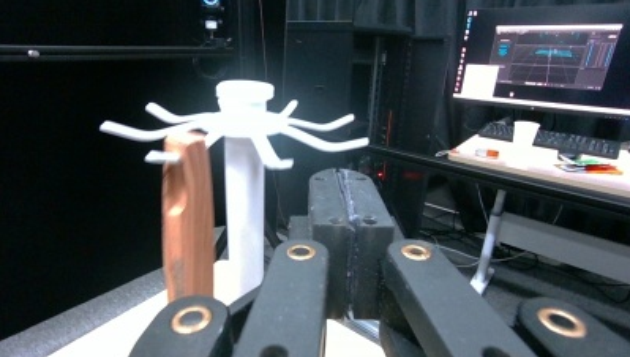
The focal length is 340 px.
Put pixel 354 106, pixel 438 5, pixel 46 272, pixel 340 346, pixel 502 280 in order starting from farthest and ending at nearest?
1. pixel 354 106
2. pixel 438 5
3. pixel 502 280
4. pixel 46 272
5. pixel 340 346

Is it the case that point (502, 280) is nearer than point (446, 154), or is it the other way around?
point (446, 154)

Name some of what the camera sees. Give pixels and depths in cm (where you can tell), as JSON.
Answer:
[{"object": "monitor", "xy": [553, 54], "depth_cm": 125.4}, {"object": "whisk handle", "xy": [187, 217]}]

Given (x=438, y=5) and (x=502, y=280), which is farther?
(x=438, y=5)

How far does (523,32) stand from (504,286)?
1121 millimetres

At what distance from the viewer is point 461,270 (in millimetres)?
1765

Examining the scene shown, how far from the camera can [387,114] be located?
2052 millimetres

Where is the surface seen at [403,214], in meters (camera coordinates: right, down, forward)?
(0.489, 0.197, 1.916)

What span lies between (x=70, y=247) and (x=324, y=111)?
1147mm

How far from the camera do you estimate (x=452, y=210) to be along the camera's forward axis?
2.229 metres

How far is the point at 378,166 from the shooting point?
213.9cm

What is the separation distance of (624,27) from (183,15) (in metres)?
1.518

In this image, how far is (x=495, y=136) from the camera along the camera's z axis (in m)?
1.344

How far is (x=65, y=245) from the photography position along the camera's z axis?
119.5cm

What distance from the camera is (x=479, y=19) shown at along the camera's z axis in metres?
1.362

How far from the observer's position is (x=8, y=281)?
1089mm

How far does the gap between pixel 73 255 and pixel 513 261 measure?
2.029 meters

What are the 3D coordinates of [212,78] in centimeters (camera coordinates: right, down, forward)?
(-44.3, -43.3, 146.7)
